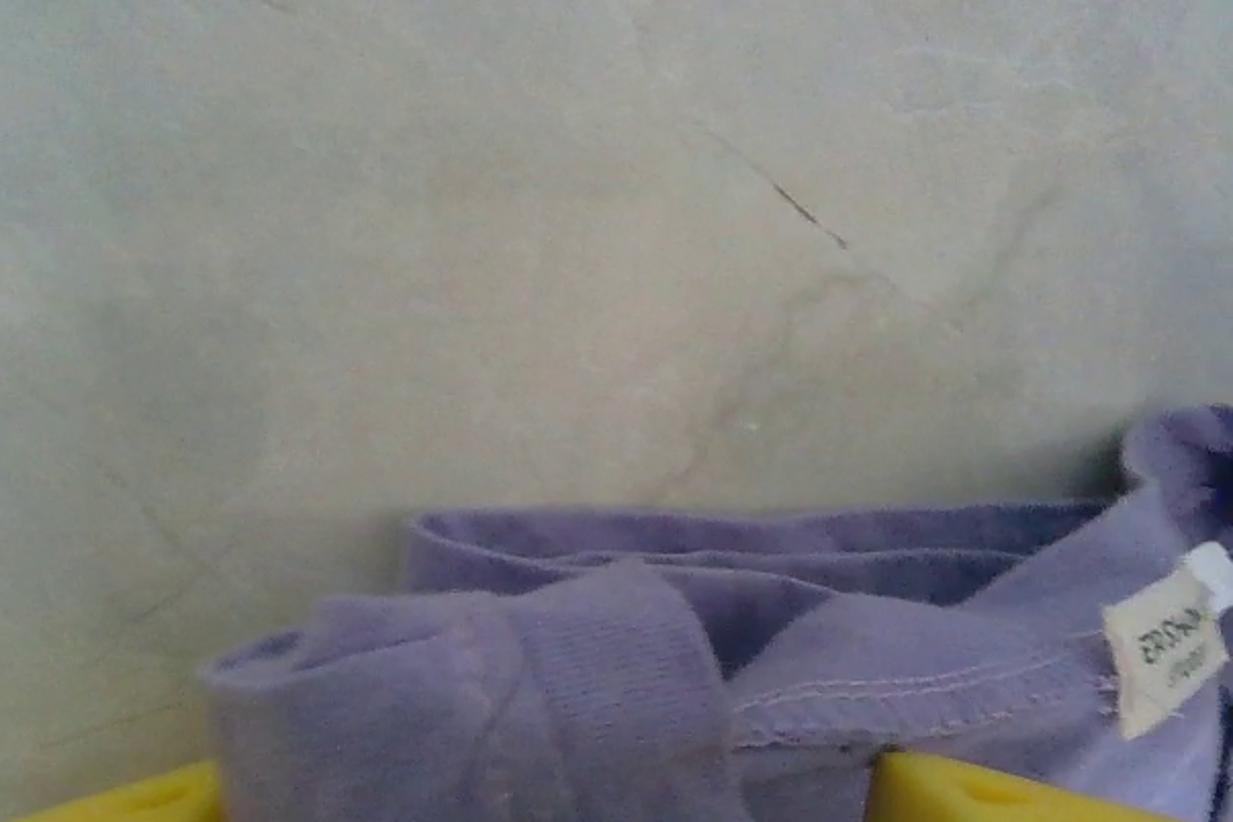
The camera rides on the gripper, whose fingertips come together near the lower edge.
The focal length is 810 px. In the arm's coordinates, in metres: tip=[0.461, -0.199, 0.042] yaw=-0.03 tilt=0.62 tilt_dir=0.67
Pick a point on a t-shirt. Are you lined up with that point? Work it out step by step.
T-shirt: pixel (518, 778)
Spot straight below the gripper: (573, 797)
Error right in the image ≈ -0.016 m
Error up in the image ≈ 0.014 m
Image right, in the arm's axes = (cos(yaw), sin(yaw)) = (cos(-0.03), sin(-0.03)) = (1.000, -0.030)
Image up, in the arm's axes = (-sin(yaw), cos(yaw)) = (0.030, 1.000)
Move = error right * image right + error up * image up = -0.016 * (1.000, -0.030) + 0.014 * (0.030, 1.000) = (-0.016, 0.014) m
Target = tip + move = (0.461, -0.199) + (-0.016, 0.014) = (0.445, -0.185) m
Length of the move = sqrt((-0.016)^2 + 0.014^2) = 0.021 m
Lined up (within 0.02 m)? 0.021 >= 0.02, so no
